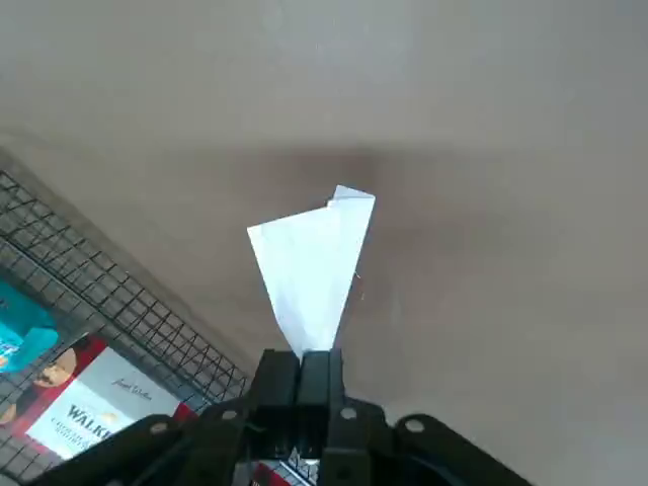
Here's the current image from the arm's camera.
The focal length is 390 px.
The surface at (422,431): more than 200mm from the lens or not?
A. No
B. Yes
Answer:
A.
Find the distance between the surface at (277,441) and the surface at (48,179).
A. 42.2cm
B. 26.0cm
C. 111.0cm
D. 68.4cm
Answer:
B.
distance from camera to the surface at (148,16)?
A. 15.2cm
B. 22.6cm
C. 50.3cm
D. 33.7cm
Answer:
B.
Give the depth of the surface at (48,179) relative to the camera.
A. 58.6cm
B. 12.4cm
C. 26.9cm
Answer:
C.
